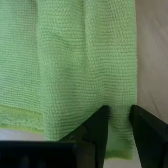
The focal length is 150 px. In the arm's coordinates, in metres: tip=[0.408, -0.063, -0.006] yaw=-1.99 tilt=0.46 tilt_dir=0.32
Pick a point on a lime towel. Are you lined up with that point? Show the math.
Lime towel: at (73, 61)
Going straight down, the gripper lands at: (120, 111)
Offset right in the picture: about -0.033 m
Offset up in the picture: about 0.037 m
Picture right, in the arm's axes = (cos(yaw), sin(yaw)) = (cos(-1.99), sin(-1.99)) = (-0.407, -0.913)
Picture up, in the arm's axes = (-sin(yaw), cos(yaw)) = (0.913, -0.407)
Move = offset right * picture right + offset up * picture up = -0.033 * (-0.407, -0.913) + 0.037 * (0.913, -0.407) = (0.047, 0.015) m
Goal = tip + move = (0.408, -0.063) + (0.047, 0.015) = (0.455, -0.048) m
Length of the move = sqrt(0.047^2 + 0.015^2) = 0.049 m
Lined up (within 0.02 m)? 0.049 >= 0.02, so no
